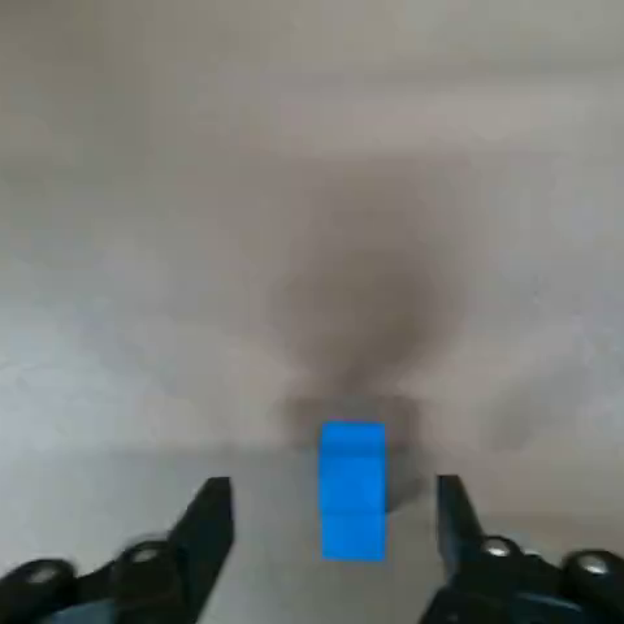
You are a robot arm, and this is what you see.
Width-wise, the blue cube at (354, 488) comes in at 19 millimetres.
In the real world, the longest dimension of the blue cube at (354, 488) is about 41 millimetres.
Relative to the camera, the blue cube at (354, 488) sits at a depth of 137 millimetres.
